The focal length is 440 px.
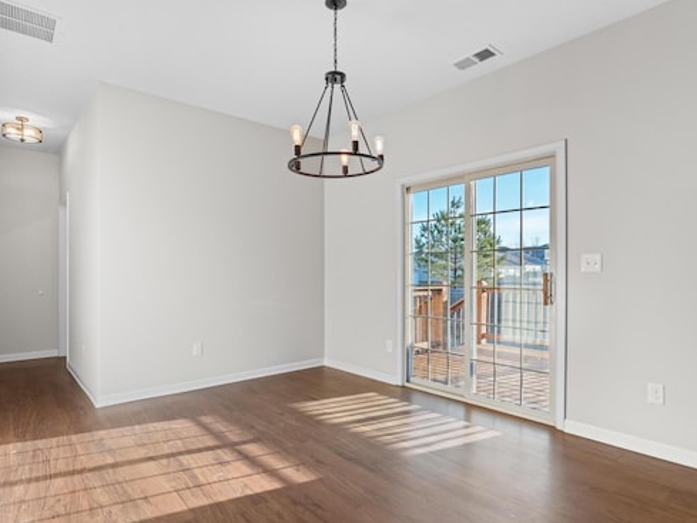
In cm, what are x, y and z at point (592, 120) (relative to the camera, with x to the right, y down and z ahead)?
(175, -101, 320)

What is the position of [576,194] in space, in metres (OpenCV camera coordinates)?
(1.69, -0.49, 3.28)

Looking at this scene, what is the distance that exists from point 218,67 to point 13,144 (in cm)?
397

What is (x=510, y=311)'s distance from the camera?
373cm

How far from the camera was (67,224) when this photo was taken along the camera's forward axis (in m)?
5.40

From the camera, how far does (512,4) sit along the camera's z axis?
115 inches

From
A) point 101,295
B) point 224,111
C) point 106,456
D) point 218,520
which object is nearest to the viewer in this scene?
point 218,520

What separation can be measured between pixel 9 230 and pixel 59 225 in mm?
572

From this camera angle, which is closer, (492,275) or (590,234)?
(590,234)

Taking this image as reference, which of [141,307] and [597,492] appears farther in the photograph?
[141,307]

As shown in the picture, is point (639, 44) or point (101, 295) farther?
point (101, 295)

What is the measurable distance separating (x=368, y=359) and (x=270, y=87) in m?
3.03

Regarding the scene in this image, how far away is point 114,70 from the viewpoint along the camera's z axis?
149 inches

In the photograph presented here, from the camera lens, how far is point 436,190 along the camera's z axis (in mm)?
4434

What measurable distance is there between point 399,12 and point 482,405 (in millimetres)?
3207

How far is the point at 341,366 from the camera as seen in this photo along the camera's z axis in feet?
17.4

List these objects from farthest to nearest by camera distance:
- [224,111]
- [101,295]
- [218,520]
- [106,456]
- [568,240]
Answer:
1. [224,111]
2. [101,295]
3. [568,240]
4. [106,456]
5. [218,520]

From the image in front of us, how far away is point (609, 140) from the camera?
3.10 metres

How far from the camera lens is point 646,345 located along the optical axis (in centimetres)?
289

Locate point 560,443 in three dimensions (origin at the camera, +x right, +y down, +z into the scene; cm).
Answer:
(148, 128, 304)

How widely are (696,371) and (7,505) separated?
13.0ft

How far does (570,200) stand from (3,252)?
268 inches

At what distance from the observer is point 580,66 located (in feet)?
10.7
